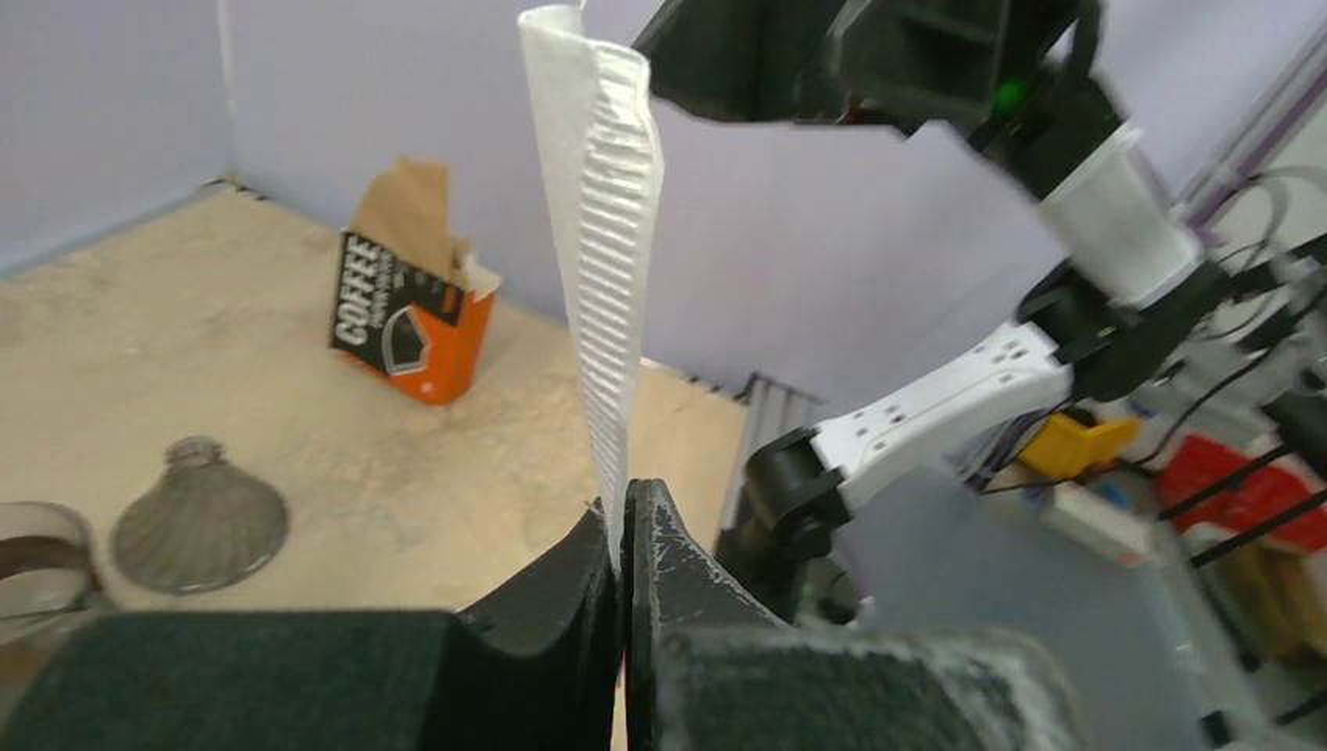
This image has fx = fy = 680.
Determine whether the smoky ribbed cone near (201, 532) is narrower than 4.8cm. nope
